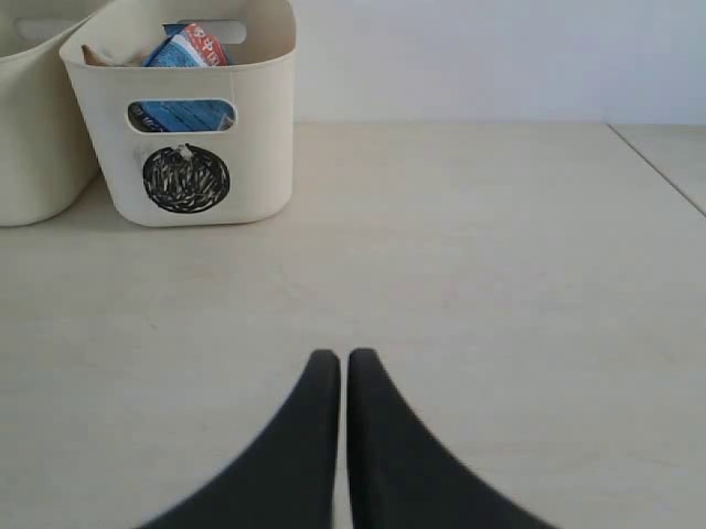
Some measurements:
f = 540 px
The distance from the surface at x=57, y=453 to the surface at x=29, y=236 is 23.2 cm.
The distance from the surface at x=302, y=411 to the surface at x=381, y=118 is 60.2 cm.
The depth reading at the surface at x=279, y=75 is 41.0 cm.
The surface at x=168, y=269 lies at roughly 42.6 cm from the camera.
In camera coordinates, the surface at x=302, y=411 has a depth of 8.8 cm.
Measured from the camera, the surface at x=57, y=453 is 29.5 cm away.
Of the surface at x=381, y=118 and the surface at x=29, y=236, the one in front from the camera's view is the surface at x=29, y=236.
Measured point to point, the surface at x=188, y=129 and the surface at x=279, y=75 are 8.2 cm apart.
